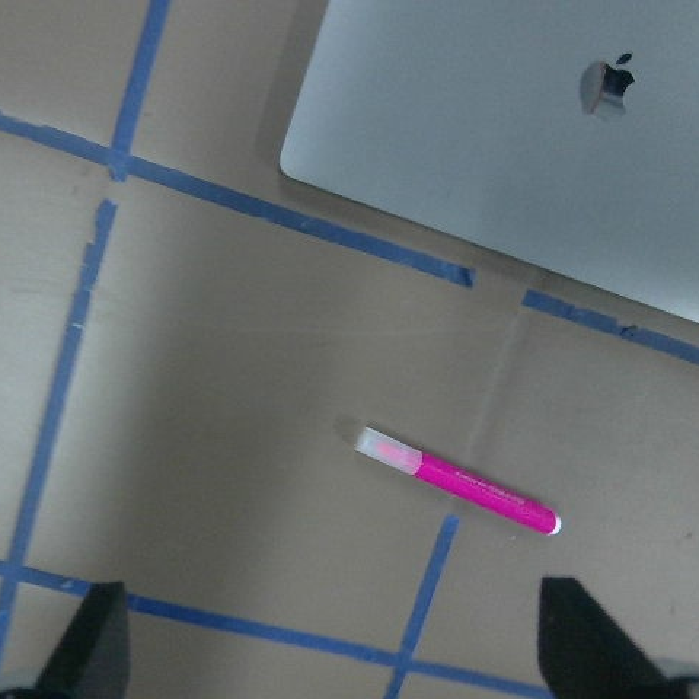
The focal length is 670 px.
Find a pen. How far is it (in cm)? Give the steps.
Pixel: (457, 482)
Opposite edges: (357, 437), (559, 527)
Span in the image = sqrt((559 - 357)^2 + (527 - 437)^2) = 221 px
True span: about 14.8 cm
Distance = focal length * true span / span in the image = 670 * 14.8 / 221 = 44.9 cm
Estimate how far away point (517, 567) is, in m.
0.470
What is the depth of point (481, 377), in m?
0.441
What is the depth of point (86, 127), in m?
0.393
